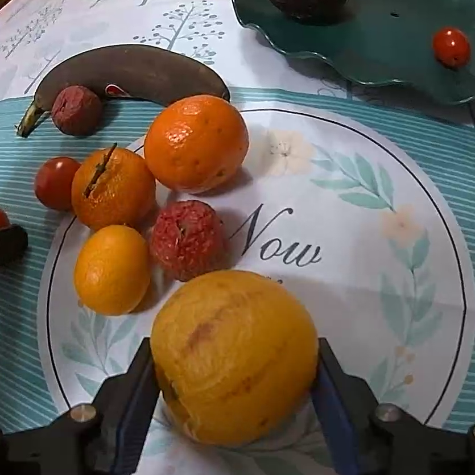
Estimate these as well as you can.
Operator: Taking the camera as the origin, where is the yellow citrus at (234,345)? Express it as x, y, z in cm along x right, y down, z forward.
Robot: (0.0, 2.4, 8.9)
